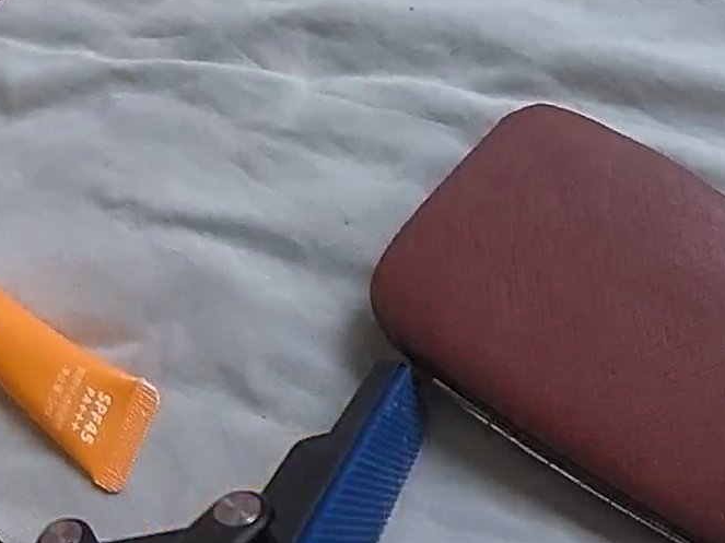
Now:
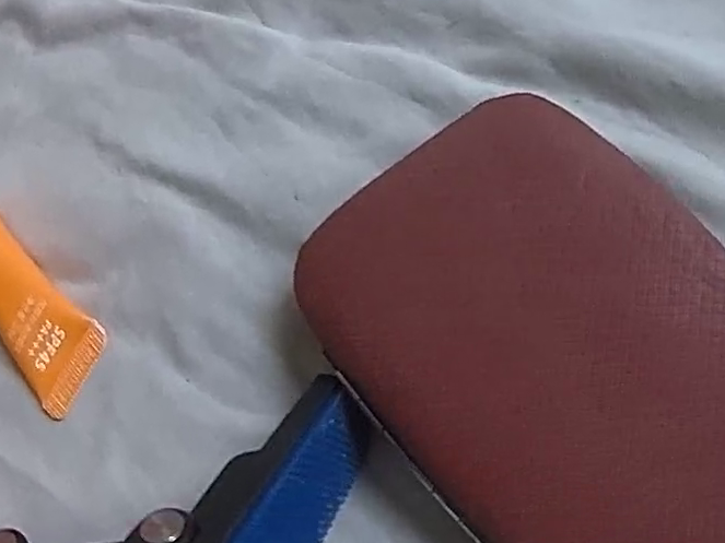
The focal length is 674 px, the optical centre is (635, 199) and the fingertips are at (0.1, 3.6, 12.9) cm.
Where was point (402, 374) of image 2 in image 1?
[501, 359]
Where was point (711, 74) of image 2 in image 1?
[687, 69]
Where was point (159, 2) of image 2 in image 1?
[142, 58]
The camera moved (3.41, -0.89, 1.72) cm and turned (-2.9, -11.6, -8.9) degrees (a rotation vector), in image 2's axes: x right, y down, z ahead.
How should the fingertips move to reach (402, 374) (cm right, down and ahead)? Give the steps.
In image 1: (501, 359)
Lens distortion: significant, but it mostly cancels in the depth
Corrected for the turn = (501, 359) rotated by (2.9, 11.6, 8.9) degrees = (620, 309)
Parallax in x = 620 - 402 = 218 px
Pixels from centre = 620 - 635 = -15 px
Depth = (focal length * move right - pixels from centre * move ahead) / parallax = (674 * 3.41 - (-15) * 1.72) / 218 = (2298.34 - (-25.8)) / 218 = 2324.14 / 218 = 10.7 cm
Right of the camera ≈ -4.0 cm
Down from the camera ≈ 3.0 cm
From the fingertips = (right, down, depth) - fingertips = (-4.0, 3.0, 10.7) - (0.1, 3.6, 12.9) = (-4.1, -0.6, -2.2) cm
Would the fingertips close on that exact spot? maybe
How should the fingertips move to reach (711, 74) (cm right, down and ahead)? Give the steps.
In image 1: (687, 69)
Lens distortion: small
Corrected for the turn = (687, 69) rotated by (2.9, 11.6, 8.9) degrees = (853, 48)
Parallax in x = 853 - 711 = 142 px
Pixels from centre = 853 - 635 = 218 px
Depth = (focal length * move right - pixels from centre * move ahead) / parallax = (674 * 3.41 - 218 * 1.72) / 142 = (2298.34 - 374.96) / 142 = 1923.38 / 142 = 13.5 cm
Right of the camera = (x - centre x) * depth / focal length = (711 - 635) * 13.5 / 674 = 1.5 cm
Down from the camera = (y - centre y) * depth / focal length = (74 - 199) * 13.5 / 674 = -2.5 cm
From the fingertips = (right, down, depth) - fingertips = (1.5, -2.5, 13.5) - (0.1, 3.6, 12.9) = (1.4, -6.1, 0.6) cm
Would the fingertips close on that exact spot? no
